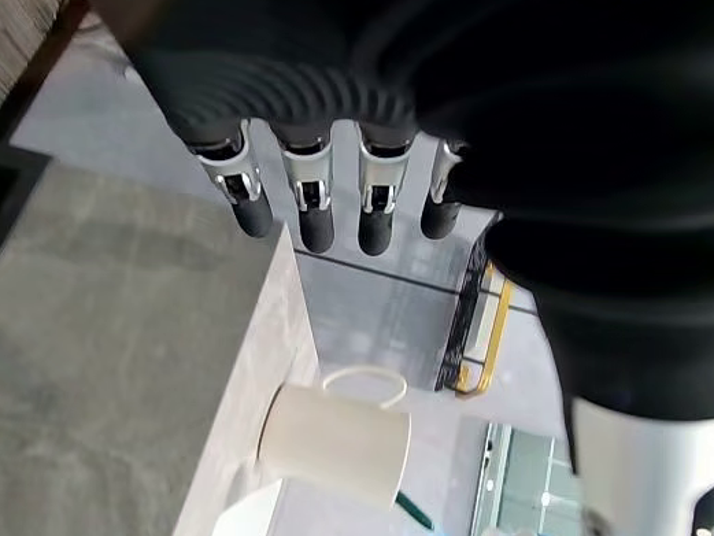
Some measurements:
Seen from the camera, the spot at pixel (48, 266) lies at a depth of 25.6 cm.
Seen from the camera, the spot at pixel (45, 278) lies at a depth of 25.4 cm.
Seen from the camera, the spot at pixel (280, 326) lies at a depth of 32.8 cm.
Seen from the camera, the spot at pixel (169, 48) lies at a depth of 7.3 cm.
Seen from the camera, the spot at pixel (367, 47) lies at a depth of 6.5 cm.
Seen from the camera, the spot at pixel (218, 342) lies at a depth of 25.1 cm.
